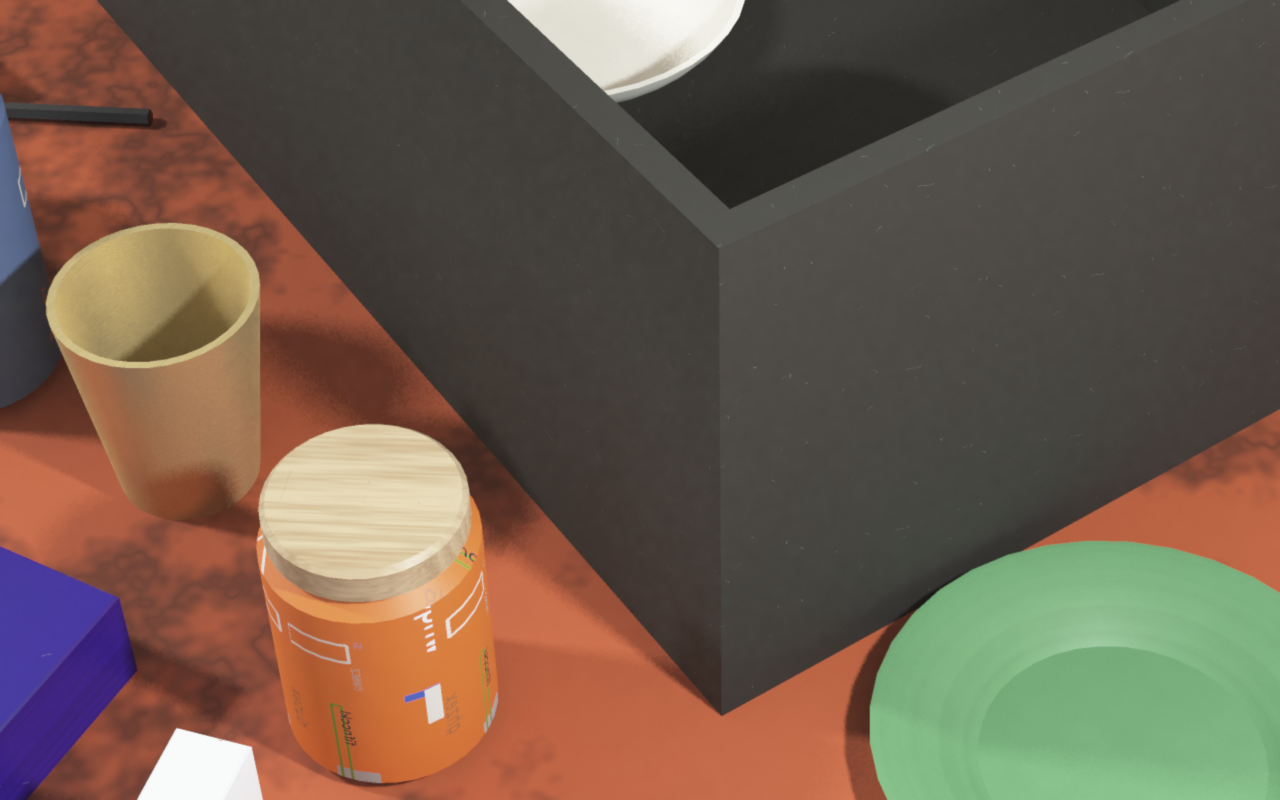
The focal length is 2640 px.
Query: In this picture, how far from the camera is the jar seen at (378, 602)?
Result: 83.9 centimetres
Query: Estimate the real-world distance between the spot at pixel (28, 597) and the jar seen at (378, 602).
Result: 14.9 centimetres
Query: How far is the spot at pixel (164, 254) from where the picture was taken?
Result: 98.1 centimetres
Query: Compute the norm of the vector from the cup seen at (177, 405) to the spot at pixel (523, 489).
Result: 13.9 centimetres
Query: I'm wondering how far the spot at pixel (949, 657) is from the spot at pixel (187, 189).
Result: 40.8 centimetres
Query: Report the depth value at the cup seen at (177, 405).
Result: 94.1 centimetres
